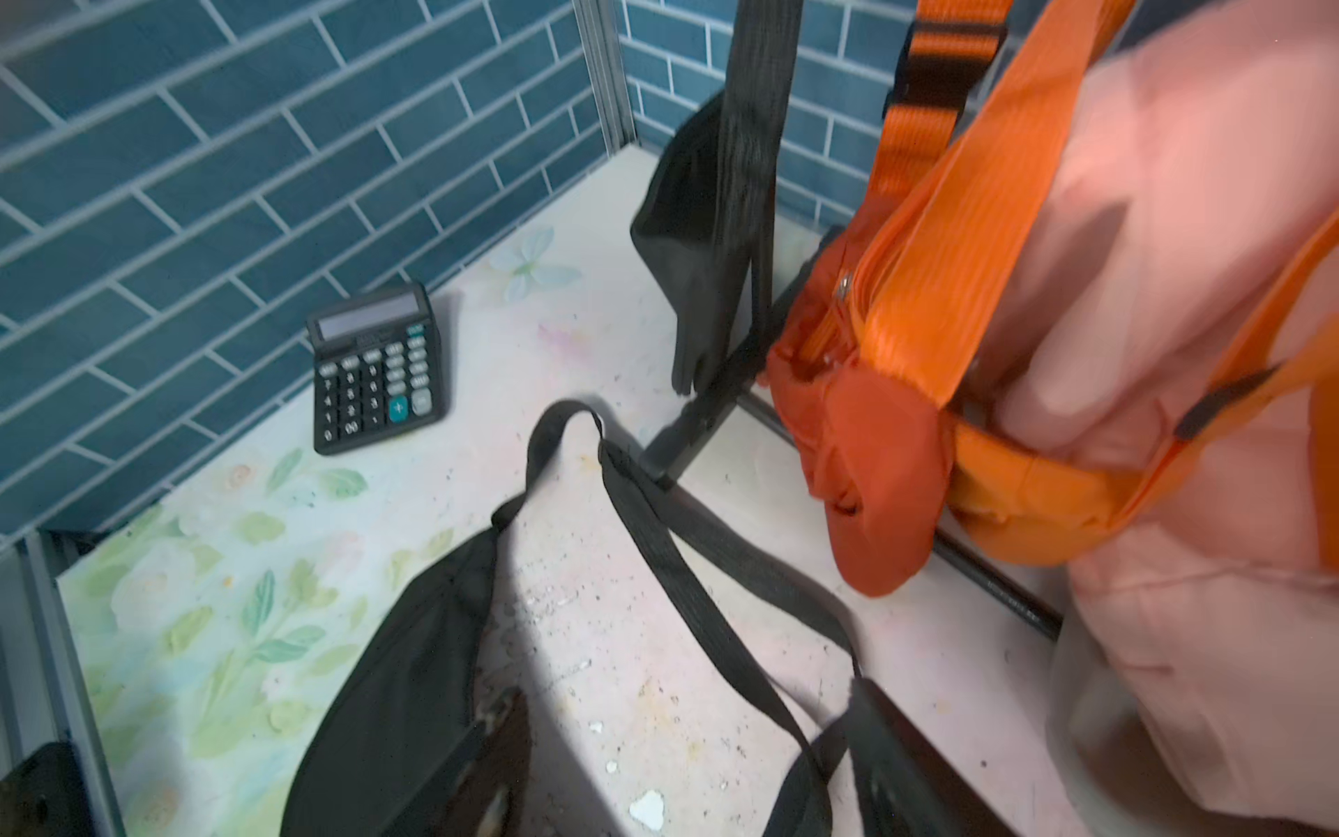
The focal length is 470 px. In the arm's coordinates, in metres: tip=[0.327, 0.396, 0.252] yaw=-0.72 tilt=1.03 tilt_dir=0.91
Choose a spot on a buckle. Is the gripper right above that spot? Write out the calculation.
Buckle: at (932, 79)
Spot straight below the gripper: (716, 735)
Offset right in the picture ~ 0.136 m
Offset up in the picture ~ 0.284 m
Picture right, in the arm's axes = (cos(yaw), sin(yaw)) = (cos(-0.72), sin(-0.72)) = (0.752, -0.659)
Picture up, in the arm's axes = (-sin(yaw), cos(yaw)) = (0.659, 0.752)
Move = offset right * picture right + offset up * picture up = 0.136 * (0.752, -0.659) + 0.284 * (0.659, 0.752) = (0.289, 0.124) m
Target = tip + move = (0.327, 0.396) + (0.289, 0.124) = (0.616, 0.520) m
Distance to move = sqrt(0.289**2 + 0.124**2) = 0.314 m
Lined up (within 0.02 m)? 0.314 >= 0.02, so no
